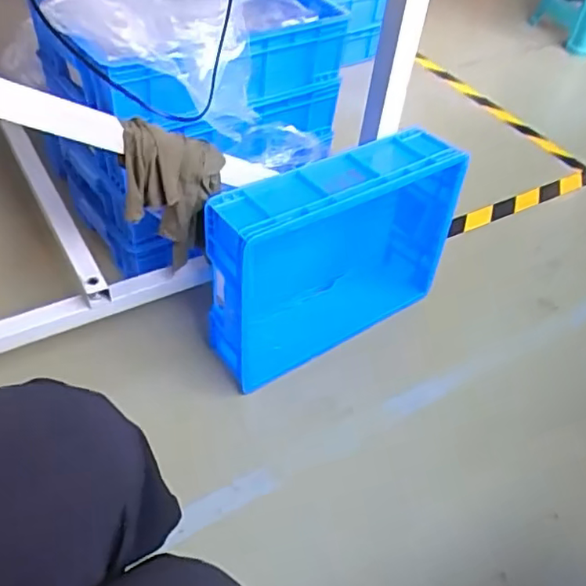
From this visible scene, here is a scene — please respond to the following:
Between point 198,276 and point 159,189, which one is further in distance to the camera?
point 198,276

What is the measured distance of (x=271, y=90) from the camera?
92.7 cm

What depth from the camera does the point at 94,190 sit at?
1.020 m

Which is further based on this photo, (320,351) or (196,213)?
(320,351)

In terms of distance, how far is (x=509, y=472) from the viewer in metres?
0.888

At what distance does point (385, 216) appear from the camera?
1056 mm

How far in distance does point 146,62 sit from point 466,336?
661 mm

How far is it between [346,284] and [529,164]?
2.139 feet

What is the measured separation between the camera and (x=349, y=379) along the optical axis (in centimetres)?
95.2

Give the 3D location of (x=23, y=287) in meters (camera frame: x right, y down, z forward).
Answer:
(-0.631, -0.014, 1.425)

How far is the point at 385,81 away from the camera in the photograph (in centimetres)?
86.7

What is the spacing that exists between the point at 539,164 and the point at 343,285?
66.7cm

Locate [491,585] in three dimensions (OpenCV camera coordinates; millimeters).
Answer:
(253, 372, 774)

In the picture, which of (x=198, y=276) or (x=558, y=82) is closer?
(x=198, y=276)

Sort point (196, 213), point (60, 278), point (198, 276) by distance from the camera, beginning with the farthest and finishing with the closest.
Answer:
point (60, 278) > point (198, 276) > point (196, 213)

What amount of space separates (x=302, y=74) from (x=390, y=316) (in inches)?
16.63

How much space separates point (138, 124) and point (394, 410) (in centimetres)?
55.3

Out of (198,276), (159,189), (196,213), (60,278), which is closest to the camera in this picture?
(159,189)

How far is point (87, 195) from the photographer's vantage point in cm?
106.2

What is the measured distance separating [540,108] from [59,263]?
63.46 inches

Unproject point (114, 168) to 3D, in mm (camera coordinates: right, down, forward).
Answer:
(-255, -178, 870)

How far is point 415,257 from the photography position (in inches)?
41.39

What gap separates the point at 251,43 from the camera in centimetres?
83.3
